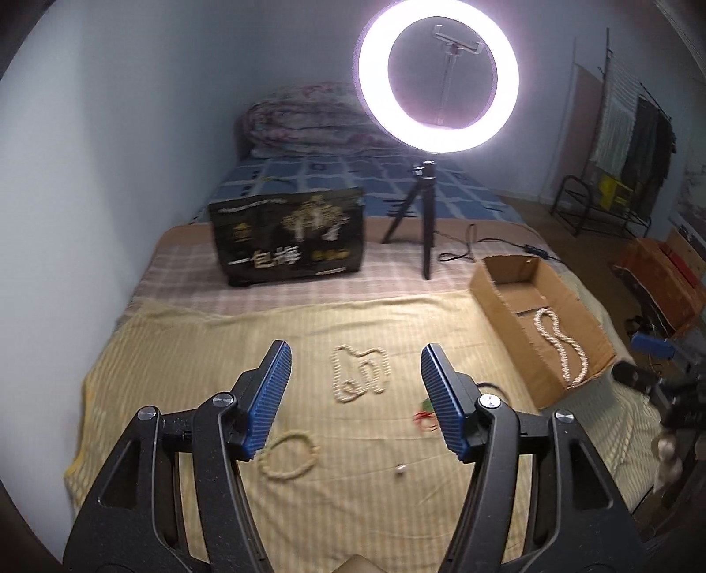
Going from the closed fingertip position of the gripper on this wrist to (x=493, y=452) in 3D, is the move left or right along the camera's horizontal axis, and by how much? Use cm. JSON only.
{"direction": "right", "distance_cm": 3.6}

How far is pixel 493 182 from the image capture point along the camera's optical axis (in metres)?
1.801

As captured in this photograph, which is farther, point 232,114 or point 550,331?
point 232,114

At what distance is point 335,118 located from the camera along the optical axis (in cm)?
99.2

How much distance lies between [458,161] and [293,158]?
1214 millimetres

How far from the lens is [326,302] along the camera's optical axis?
412mm

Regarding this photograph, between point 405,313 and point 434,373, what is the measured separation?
0.307 metres

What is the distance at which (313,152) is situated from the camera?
1.067m

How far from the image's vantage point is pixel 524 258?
1.449ft

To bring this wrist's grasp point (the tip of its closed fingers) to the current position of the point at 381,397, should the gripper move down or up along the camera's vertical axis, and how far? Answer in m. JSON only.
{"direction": "down", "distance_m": 0.107}

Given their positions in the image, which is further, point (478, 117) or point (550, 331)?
point (550, 331)

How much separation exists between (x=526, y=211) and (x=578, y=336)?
171.1 centimetres

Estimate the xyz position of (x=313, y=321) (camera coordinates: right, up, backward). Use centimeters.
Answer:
(-5.6, -6.2, -37.8)

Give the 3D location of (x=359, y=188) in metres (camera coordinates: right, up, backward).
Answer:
(0.010, 0.133, -0.392)

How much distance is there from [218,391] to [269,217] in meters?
0.251

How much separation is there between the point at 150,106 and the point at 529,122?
7.190 ft

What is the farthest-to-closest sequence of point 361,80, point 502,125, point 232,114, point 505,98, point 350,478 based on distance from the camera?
point 232,114
point 502,125
point 505,98
point 361,80
point 350,478

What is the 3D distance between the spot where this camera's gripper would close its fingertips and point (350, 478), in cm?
19.3

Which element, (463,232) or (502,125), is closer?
(502,125)

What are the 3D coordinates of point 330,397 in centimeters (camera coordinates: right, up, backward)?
(-2.6, -14.0, -29.6)

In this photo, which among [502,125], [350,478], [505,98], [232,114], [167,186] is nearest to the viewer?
[350,478]

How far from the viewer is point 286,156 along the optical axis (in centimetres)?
105.3

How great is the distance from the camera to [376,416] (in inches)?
11.04

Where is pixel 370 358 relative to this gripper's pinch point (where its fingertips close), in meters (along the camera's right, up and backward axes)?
(0.023, -0.069, -0.211)

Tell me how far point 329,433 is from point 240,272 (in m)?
0.278

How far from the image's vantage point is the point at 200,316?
36.3 centimetres

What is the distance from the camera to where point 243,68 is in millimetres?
877
